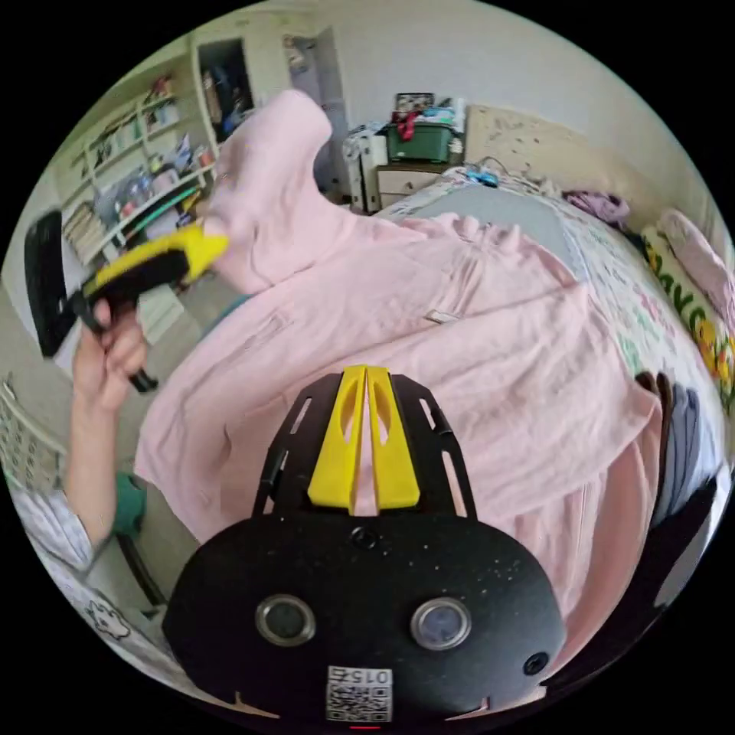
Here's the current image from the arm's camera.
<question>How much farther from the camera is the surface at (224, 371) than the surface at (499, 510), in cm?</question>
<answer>12.3</answer>
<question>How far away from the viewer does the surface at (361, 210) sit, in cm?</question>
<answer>189.4</answer>
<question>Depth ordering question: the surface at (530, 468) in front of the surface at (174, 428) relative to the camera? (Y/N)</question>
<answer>Y</answer>
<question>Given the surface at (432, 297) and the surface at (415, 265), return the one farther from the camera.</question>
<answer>surface at (415, 265)</answer>
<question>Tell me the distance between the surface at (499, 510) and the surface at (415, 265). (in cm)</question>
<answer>39.8</answer>
